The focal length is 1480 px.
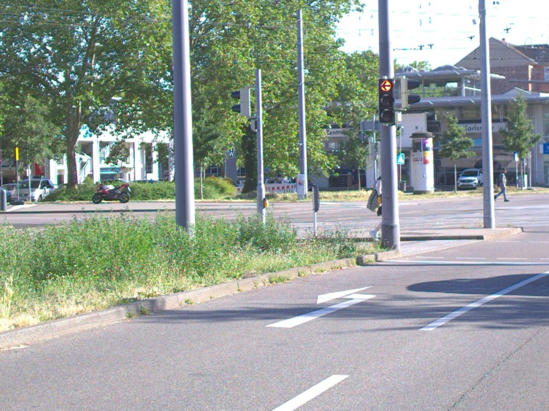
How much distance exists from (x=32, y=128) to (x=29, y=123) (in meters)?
0.31

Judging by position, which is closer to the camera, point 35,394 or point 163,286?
point 35,394

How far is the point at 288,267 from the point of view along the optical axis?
766 inches

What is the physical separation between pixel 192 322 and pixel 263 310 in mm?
1322

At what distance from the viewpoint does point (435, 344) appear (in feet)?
41.3

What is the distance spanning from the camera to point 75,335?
1299 centimetres

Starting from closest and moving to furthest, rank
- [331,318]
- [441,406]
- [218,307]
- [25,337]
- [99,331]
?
[441,406], [25,337], [99,331], [331,318], [218,307]

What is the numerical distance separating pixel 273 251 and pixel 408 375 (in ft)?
41.7

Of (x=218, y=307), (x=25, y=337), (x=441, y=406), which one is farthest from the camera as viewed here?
(x=218, y=307)

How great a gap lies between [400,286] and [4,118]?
63.8 m

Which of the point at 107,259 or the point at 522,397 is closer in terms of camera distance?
the point at 522,397

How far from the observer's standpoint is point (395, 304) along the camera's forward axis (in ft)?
53.3

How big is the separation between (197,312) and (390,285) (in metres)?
4.04

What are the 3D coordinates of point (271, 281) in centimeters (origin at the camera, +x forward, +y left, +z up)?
(1817, 4, -94)

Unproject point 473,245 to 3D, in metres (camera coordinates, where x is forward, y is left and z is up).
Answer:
(28.19, -3.79, -0.76)

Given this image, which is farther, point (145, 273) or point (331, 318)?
point (145, 273)

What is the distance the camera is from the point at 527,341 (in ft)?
41.9

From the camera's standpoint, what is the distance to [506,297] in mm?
17104

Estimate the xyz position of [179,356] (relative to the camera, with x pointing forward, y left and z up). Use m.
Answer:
(11.84, 0.76, -1.20)

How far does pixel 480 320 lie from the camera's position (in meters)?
14.5

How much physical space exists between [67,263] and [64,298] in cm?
132

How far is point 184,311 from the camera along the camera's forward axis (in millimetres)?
15352

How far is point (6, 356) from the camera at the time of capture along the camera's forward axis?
38.8 feet
